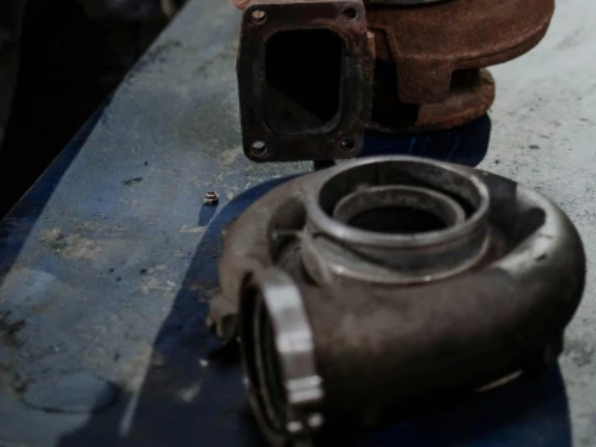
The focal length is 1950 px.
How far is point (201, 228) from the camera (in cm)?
128.5
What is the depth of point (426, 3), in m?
1.290
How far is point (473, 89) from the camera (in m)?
1.373
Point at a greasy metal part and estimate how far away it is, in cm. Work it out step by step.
Position in the image: (394, 290)
Opposite edges: (214, 321), (583, 252)
Size in pixels = √((583 - 214)² + (321 - 252)²) = 375 px
Actual size ≈ 21.5 cm
Depth = focal length × actual size / size in pixels = 1950 × 21.5 / 375 = 111.8 cm
